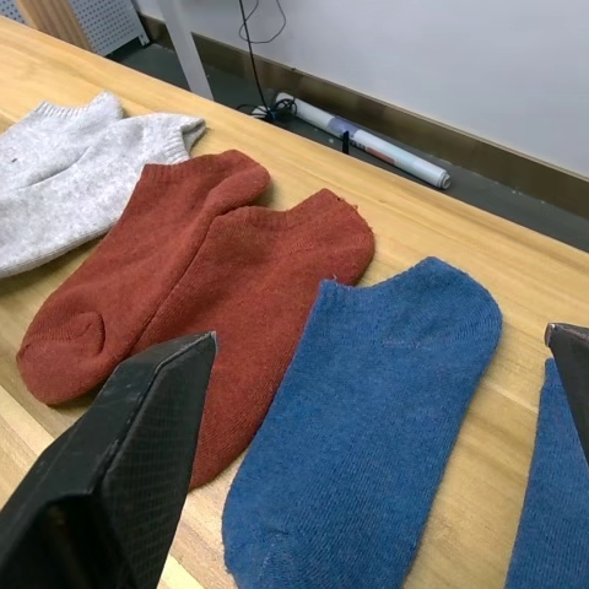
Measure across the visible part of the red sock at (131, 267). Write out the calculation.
Actual size: about 18.1 cm
Endpoints: (31, 391), (225, 152)
Apparent size = sqrt((225 - 31)^2 + (391 - 152)^2) = 308 px
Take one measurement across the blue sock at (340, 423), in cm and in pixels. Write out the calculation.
Actual size: about 8.0 cm
Endpoints: (275, 398), (444, 464)
Apparent size = sqrt((444 - 275)^2 + (464 - 398)^2) = 181 px
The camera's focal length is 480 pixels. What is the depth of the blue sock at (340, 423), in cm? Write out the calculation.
Distance = focal length * actual size / apparent size = 480 * 8.0 / 181 = 21.2 cm
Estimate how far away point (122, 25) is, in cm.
146.5
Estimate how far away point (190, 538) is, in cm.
19.7
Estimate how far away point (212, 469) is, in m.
0.211
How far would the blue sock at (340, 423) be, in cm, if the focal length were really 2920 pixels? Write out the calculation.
Distance = focal length * actual size / apparent size = 2920 * 8.0 / 181 = 129.1 cm
